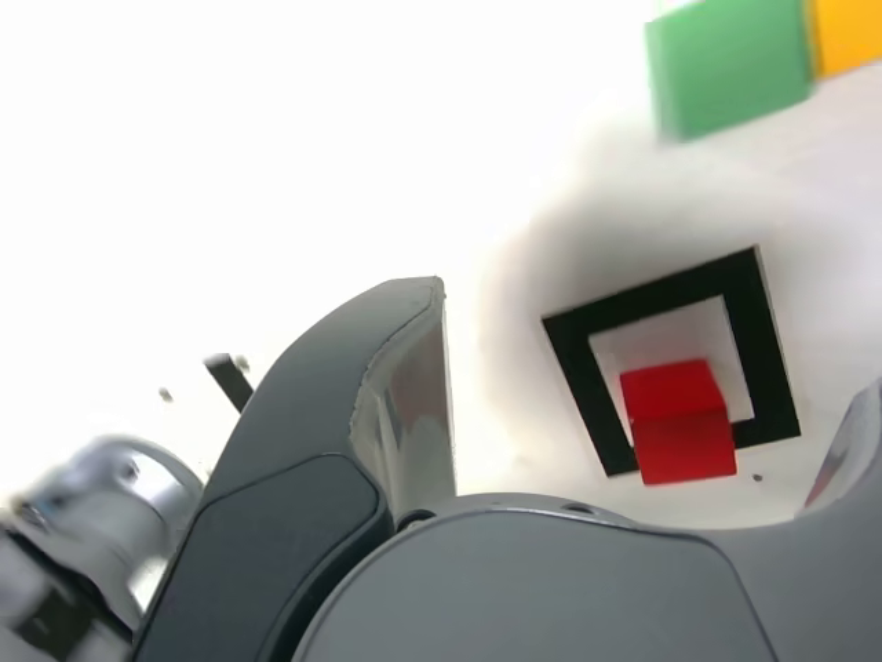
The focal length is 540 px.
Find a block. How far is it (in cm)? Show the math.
Pixel: (678, 417)
Endpoints: (667, 364), (690, 479)
Span in the image = sqrt((690 - 667)^2 + (479 - 364)^2) = 117 px
Physical span: about 5.4 cm
Distance = focal length * physical span / span in the image = 540 * 5.4 / 117 = 24.9 cm
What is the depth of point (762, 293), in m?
0.237
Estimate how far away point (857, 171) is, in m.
0.209
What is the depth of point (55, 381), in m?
0.346
